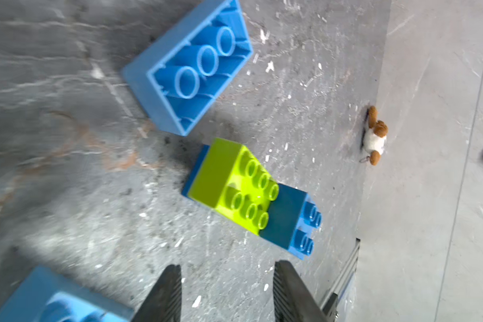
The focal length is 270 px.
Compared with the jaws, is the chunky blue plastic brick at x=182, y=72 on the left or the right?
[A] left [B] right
[A]
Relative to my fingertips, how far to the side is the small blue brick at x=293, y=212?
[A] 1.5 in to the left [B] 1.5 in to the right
[B]
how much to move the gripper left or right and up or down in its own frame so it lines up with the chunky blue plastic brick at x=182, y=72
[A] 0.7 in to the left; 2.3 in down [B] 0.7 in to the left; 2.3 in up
[B]
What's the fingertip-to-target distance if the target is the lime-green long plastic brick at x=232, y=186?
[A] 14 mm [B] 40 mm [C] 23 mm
[B]
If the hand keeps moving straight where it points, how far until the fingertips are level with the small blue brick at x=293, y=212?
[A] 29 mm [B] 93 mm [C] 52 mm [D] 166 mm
[C]
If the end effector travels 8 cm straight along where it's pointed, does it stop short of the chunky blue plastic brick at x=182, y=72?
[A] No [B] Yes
[A]
